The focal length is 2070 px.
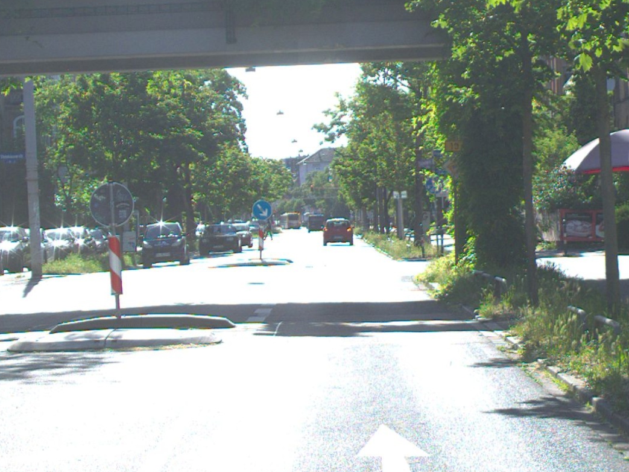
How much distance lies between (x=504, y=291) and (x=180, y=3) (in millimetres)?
10791

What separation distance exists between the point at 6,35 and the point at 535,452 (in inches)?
1081

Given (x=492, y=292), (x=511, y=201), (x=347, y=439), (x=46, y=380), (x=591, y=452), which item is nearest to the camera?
(x=591, y=452)

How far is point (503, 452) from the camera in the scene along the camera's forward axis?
1318 centimetres

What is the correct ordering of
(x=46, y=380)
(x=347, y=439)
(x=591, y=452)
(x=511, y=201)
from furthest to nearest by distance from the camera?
(x=511, y=201) → (x=46, y=380) → (x=347, y=439) → (x=591, y=452)

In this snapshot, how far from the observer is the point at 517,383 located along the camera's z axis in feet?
59.4

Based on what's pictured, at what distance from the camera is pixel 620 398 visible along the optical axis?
1575 centimetres

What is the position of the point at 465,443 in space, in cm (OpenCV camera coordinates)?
(100, 136, 1362)

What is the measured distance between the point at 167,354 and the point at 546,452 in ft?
33.9

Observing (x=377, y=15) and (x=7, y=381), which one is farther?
(x=377, y=15)

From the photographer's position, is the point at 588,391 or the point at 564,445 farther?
the point at 588,391

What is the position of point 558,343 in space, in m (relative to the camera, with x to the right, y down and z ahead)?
(2.49, 1.09, 21.09)

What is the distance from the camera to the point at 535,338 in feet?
76.1

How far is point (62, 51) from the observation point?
3921cm

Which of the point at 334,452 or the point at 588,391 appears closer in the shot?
the point at 334,452

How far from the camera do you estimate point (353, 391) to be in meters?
17.7

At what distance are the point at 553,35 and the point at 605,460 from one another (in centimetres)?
1468

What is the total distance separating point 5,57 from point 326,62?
7017 mm

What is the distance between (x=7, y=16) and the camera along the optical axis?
3893cm

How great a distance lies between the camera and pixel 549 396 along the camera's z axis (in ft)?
55.7

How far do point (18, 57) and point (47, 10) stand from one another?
103 cm

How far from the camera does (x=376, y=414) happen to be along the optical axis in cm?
1561

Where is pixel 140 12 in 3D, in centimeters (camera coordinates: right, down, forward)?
(-328, -418, 3909)
